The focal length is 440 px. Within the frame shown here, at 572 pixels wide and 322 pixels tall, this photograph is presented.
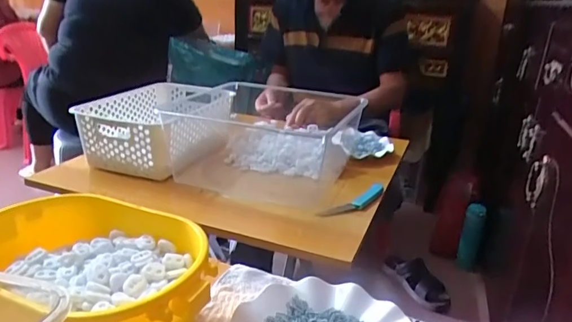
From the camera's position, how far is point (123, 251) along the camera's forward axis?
1.497 feet

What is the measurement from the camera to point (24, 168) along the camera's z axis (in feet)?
6.211

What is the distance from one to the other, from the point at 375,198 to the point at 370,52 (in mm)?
866

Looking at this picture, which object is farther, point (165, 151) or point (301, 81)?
point (301, 81)

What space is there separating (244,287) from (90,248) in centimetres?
17.6

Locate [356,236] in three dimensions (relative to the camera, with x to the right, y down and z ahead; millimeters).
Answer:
(108, 116, 680)

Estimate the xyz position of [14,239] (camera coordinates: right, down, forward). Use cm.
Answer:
(-28.7, 8.3, 46.8)

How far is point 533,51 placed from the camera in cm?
128.0

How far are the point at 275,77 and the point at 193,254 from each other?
1.210 meters

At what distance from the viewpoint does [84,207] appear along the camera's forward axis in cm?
48.8

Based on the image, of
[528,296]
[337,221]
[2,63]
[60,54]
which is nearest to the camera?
[337,221]

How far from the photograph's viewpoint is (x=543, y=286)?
89.8 cm

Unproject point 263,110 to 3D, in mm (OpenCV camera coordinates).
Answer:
(-65, -143, 1255)

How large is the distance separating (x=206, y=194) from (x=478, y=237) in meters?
1.089

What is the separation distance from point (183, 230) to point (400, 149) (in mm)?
680

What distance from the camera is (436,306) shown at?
1.307 meters

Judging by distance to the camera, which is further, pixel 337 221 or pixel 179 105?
pixel 179 105

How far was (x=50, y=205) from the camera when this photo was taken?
1.576 ft

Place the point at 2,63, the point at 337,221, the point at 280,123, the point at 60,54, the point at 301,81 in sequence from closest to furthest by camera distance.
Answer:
the point at 337,221 → the point at 280,123 → the point at 60,54 → the point at 301,81 → the point at 2,63

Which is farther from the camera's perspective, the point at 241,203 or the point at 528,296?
the point at 528,296

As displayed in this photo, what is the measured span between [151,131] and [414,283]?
0.968 m

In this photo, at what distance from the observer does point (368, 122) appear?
1.396 m

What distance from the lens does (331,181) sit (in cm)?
86.2
